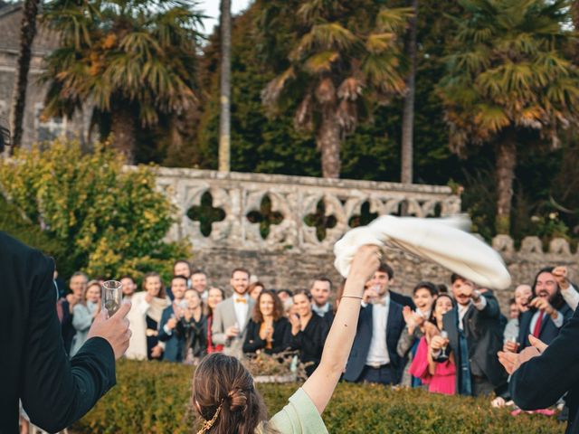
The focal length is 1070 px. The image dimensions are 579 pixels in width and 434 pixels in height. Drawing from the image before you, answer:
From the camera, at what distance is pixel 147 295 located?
12219 millimetres

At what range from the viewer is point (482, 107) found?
25.7m

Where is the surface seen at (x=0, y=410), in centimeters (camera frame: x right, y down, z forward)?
(-74, 50, 274)

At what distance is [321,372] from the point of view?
358cm

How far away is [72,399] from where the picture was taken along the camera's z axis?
9.30 ft

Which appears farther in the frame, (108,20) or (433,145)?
(433,145)

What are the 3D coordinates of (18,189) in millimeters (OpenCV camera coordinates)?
(-4424, -450, 17438)

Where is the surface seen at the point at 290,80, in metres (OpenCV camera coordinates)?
(0.03, -3.23, 25.38)

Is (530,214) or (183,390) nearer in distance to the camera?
(183,390)

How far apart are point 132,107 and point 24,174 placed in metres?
6.54

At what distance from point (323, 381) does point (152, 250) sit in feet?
48.6

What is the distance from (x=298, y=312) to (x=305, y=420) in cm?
642

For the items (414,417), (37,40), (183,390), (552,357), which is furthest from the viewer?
(37,40)

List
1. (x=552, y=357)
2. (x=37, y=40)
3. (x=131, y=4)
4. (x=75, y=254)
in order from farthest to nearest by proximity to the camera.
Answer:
(x=37, y=40) > (x=131, y=4) > (x=75, y=254) > (x=552, y=357)

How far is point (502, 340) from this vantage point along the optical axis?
9.15 meters

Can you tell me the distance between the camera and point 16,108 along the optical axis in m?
20.7

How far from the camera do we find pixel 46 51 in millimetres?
36906

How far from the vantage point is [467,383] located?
9203 millimetres

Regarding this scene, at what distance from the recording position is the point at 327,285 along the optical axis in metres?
10.6

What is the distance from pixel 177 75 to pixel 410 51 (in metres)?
7.96

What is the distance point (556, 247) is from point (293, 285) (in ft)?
23.3

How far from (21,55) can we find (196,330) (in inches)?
462

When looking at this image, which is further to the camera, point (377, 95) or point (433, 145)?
point (433, 145)
